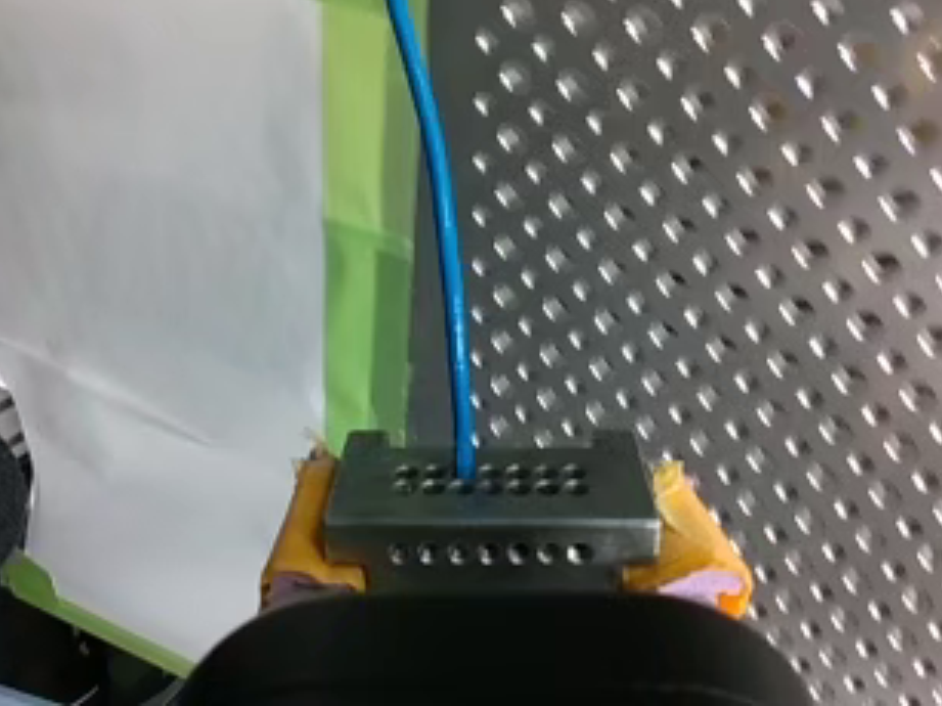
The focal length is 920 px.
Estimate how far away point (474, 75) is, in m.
0.302
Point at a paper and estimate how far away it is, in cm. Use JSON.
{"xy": [69, 112], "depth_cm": 41.2}
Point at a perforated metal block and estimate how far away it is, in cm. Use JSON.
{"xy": [787, 158], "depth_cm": 26.9}
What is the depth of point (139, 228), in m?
0.432
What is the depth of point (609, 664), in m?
0.076
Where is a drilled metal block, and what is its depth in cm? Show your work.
Pixel: (529, 529)
Edge pixels: (326, 512), (655, 512)
Apparent size = 655 − 326 = 329 px
Physical size ≈ 4.0 cm
Depth = focal length × physical size ÷ apparent size = 920 × 4.0 ÷ 329 = 11.2 cm
